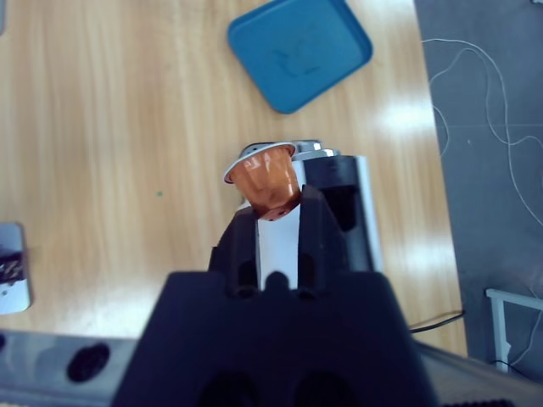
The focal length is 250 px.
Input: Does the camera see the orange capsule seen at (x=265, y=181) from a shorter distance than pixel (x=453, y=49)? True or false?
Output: True
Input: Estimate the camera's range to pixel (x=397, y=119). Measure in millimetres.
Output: 479 millimetres
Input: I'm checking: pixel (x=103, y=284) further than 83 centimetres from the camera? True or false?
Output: False
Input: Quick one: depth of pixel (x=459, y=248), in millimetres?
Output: 1463 millimetres
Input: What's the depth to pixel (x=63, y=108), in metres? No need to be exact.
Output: 0.33 metres
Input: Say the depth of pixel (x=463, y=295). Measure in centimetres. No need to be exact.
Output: 146 centimetres
